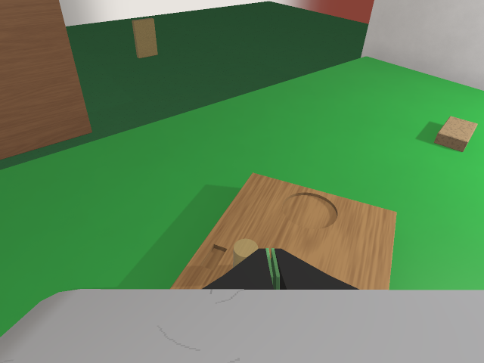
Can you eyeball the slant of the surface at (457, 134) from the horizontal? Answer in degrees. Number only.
1
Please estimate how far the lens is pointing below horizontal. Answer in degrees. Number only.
37
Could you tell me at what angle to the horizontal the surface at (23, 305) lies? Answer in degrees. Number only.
0
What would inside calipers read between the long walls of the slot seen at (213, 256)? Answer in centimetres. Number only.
1
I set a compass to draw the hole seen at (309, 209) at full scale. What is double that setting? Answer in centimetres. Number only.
5
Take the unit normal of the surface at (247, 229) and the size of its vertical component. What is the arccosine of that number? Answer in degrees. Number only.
0
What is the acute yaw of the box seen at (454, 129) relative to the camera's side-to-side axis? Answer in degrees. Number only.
51
